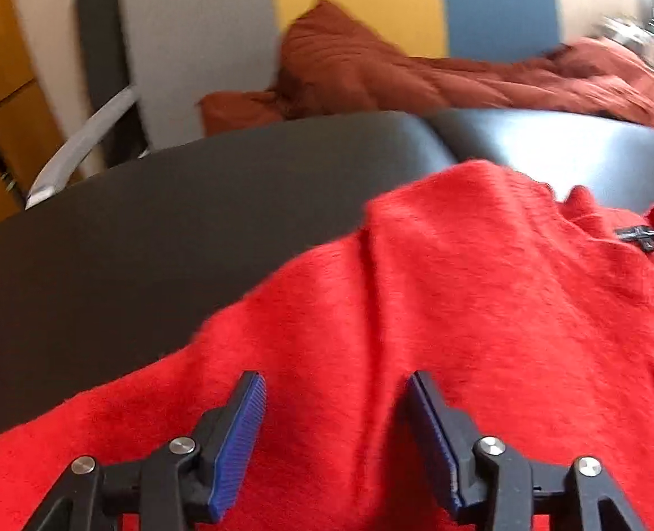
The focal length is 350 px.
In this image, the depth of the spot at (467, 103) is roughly 0.42 m.
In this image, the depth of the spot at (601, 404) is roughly 0.09 m.
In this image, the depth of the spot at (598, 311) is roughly 0.12 m.
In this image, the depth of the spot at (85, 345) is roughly 0.16 m.
